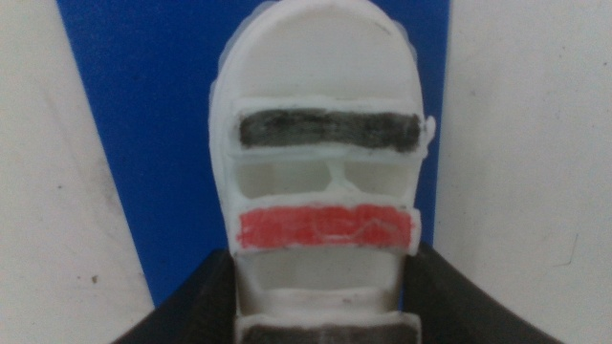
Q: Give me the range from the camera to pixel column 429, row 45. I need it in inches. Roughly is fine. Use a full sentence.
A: Looking through the camera, pixel column 429, row 45 is about 4 inches away.
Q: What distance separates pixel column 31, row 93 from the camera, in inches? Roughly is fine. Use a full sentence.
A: Pixel column 31, row 93 lies at roughly 5 inches from the camera.
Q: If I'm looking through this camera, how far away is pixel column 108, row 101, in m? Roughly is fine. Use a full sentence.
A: Pixel column 108, row 101 has a depth from the camera of 0.12 meters.
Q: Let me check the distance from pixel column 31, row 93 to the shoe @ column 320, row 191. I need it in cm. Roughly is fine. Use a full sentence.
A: Going straight from pixel column 31, row 93 to the shoe @ column 320, row 191 covers 9 centimeters.
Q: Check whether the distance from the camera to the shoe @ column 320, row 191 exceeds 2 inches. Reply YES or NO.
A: YES.
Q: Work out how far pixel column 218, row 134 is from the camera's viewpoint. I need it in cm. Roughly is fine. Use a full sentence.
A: The z-distance from the camera to pixel column 218, row 134 is 11 centimeters.
